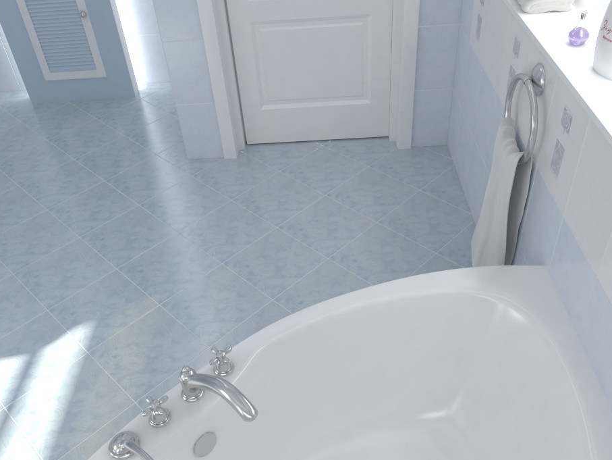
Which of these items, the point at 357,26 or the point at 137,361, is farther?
the point at 357,26

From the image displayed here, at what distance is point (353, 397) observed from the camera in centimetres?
191

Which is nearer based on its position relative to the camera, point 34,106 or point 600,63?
point 600,63

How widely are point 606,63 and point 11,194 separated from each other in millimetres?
2849

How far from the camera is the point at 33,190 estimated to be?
3.19m

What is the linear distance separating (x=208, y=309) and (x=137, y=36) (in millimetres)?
2274

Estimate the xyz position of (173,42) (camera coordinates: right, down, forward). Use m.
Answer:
(-0.64, -0.91, 2.91)

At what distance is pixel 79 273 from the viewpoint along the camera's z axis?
2.66 m

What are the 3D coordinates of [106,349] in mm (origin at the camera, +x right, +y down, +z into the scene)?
(-770, 461, 2304)

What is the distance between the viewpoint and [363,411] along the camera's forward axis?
1.92 meters

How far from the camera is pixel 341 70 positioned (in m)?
3.13

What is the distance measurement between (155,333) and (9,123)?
220 cm

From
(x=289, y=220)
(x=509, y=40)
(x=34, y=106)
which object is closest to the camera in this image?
(x=509, y=40)

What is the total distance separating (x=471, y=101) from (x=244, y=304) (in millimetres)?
1357

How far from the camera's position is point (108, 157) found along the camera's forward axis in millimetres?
3402

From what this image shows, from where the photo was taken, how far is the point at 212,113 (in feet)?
10.3

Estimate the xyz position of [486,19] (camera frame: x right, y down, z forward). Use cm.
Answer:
(72, -84, 241)

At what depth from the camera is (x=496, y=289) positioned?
5.94 ft

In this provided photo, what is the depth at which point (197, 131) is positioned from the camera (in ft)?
10.6

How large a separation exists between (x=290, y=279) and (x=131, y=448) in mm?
1257

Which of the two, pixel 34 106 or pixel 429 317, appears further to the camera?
pixel 34 106

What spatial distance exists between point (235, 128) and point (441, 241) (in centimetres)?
132

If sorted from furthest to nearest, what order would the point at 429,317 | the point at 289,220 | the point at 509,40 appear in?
the point at 289,220 → the point at 509,40 → the point at 429,317
